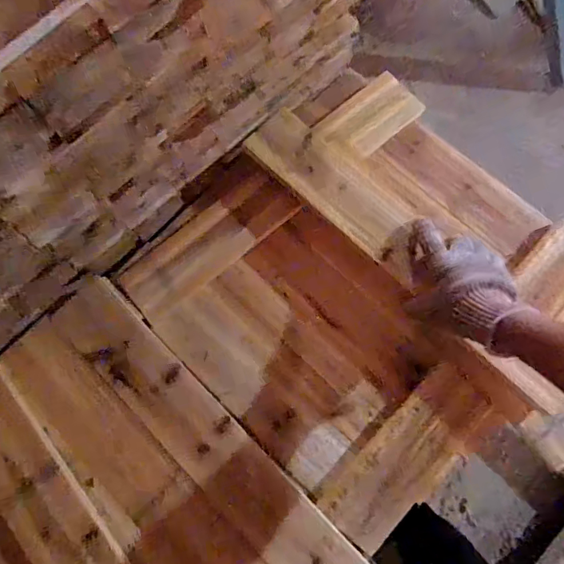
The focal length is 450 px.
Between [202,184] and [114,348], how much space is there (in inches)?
10.39

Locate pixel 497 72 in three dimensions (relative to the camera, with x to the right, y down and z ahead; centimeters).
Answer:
(64.5, -63.1, 140.0)

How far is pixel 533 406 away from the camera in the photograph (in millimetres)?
586

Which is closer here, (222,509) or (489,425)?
(222,509)

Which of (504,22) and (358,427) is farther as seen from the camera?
(504,22)

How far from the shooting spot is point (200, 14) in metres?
0.400

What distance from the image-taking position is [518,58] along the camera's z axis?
4.481 feet

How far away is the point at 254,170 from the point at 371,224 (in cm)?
18.7

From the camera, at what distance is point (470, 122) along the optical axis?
1493 mm

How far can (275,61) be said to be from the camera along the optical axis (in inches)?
21.78

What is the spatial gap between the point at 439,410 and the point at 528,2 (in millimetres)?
1463

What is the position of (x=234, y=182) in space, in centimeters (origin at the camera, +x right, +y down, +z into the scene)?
(-7.1, -14.5, 65.3)

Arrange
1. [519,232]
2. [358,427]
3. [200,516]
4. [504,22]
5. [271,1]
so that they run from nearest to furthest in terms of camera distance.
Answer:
[271,1] < [200,516] < [358,427] < [519,232] < [504,22]

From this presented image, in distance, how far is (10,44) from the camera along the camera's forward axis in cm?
29.6

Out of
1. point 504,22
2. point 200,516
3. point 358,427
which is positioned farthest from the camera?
point 504,22

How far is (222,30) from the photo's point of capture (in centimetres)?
43.4

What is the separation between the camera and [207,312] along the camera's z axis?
2.053 feet

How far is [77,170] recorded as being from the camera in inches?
17.32

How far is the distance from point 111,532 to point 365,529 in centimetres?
31.1

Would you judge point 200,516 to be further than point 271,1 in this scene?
Yes

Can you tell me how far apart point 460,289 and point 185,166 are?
0.363 m

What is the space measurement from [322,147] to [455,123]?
1043 mm

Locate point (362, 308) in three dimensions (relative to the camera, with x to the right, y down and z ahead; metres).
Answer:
(0.110, 0.037, 0.630)
